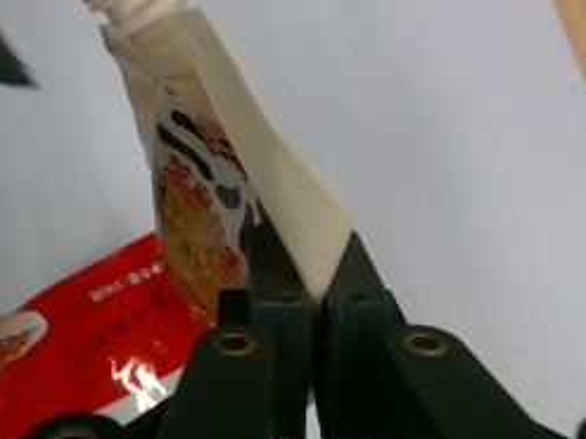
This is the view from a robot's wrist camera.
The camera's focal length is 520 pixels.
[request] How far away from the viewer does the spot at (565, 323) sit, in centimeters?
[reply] Around 34.0 centimeters.
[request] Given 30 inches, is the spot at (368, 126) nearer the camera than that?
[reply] Yes.
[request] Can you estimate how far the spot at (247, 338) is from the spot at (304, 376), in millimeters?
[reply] I'd say 14 millimeters.
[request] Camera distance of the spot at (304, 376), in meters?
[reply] That's 0.079 meters.
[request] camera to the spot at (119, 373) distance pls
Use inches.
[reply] Its depth is about 9.1 inches.
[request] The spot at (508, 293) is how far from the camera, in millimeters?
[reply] The spot at (508, 293) sits about 333 millimeters away.
